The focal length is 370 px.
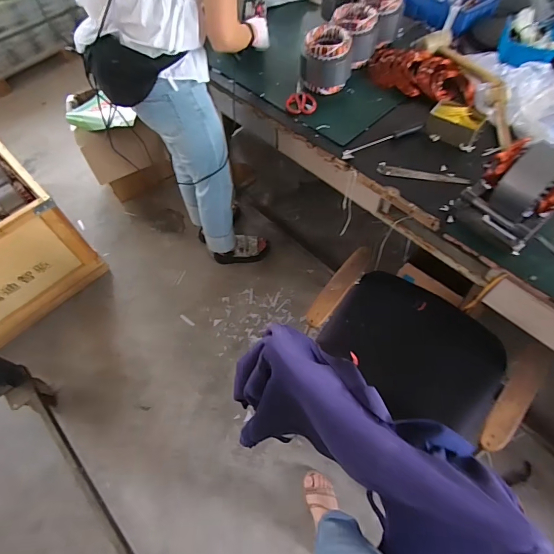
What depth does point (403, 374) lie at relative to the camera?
1.313 metres

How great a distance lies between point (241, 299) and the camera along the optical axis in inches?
66.91

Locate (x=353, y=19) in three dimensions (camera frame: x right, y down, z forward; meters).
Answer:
(0.232, -0.782, 1.113)

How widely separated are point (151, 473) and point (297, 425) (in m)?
0.884

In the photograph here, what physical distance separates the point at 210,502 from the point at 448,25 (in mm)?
1892

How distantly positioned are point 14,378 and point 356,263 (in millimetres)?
1263

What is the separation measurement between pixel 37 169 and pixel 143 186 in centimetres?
102.0

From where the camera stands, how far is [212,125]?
1093mm

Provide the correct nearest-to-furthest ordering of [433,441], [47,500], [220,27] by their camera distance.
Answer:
[433,441]
[220,27]
[47,500]

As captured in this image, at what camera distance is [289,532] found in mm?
1218

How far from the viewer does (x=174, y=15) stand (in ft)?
2.742

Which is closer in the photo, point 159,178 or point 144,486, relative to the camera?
point 144,486

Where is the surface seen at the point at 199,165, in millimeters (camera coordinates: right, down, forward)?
(-257, -368, 1212)

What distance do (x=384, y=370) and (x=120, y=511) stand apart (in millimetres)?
1043

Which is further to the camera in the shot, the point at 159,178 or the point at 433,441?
the point at 159,178

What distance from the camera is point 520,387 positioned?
34.65 inches

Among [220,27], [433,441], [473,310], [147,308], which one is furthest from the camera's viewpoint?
[147,308]

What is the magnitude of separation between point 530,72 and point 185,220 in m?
1.549

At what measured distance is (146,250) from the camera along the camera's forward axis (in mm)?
1833

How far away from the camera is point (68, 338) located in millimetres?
1690

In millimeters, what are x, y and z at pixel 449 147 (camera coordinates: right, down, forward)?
(498, -374, 1059)

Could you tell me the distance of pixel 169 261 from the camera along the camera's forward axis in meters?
1.814

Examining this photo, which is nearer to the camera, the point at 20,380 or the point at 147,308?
the point at 20,380
